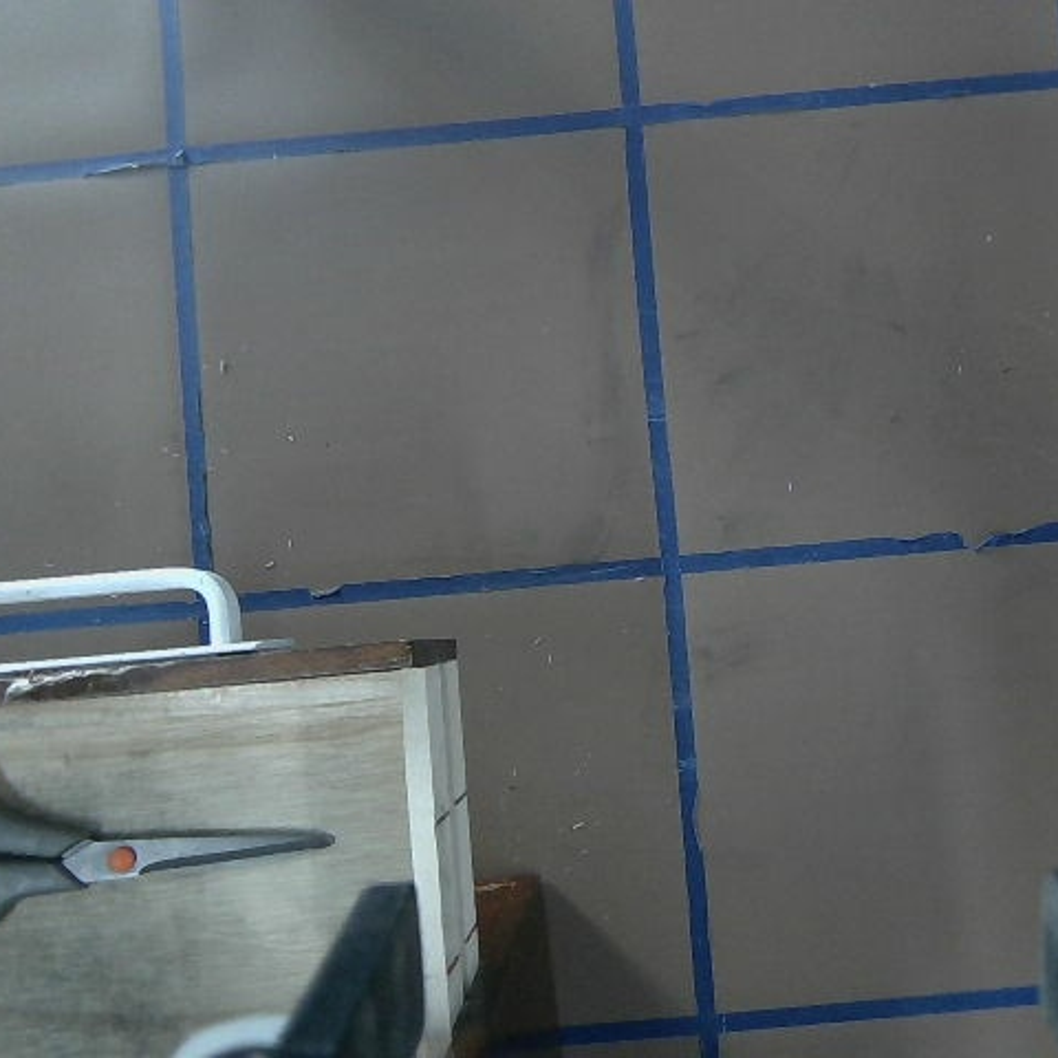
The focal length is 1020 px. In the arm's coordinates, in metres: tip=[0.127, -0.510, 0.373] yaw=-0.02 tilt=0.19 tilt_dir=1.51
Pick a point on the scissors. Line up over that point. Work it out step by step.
Scissors: pixel (5, 858)
Spot straight below the gripper: (675, 707)
Error right in the image: about -0.266 m
Error up in the image: about -0.042 m
Image right, in the arm's axes = (cos(yaw), sin(yaw)) = (cos(-0.02), sin(-0.02)) = (1.000, -0.020)
Image up, in the arm's axes = (-sin(yaw), cos(yaw)) = (0.020, 1.000)
Move = error right * image right + error up * image up = -0.266 * (1.000, -0.020) + (-0.042) * (0.020, 1.000) = (-0.267, -0.037) m
Goal = tip + move = (0.127, -0.510) + (-0.267, -0.037) = (-0.140, -0.547) m
Distance to move = sqrt((-0.267)^2 + (-0.037)^2) = 0.270 m
Already lined up (within 0.02 m)? 0.270 >= 0.02, so no
